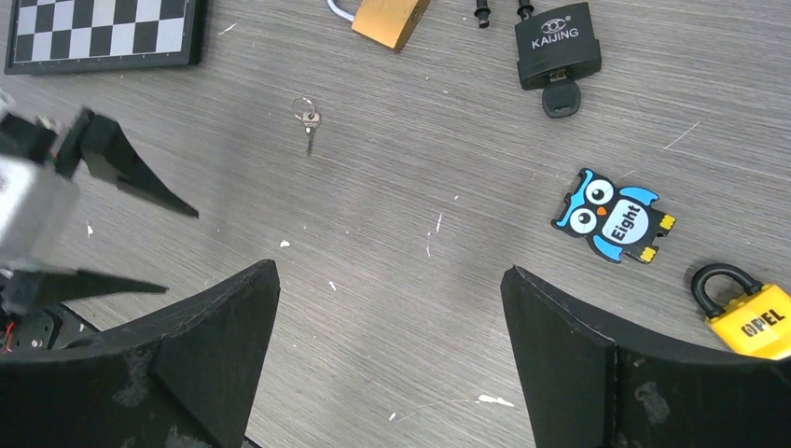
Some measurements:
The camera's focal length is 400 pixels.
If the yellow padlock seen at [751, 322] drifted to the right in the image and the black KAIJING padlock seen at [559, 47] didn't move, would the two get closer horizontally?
No

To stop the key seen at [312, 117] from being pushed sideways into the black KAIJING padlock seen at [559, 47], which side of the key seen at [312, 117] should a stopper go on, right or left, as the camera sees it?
Right

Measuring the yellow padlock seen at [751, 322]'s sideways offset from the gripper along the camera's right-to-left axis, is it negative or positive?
Negative

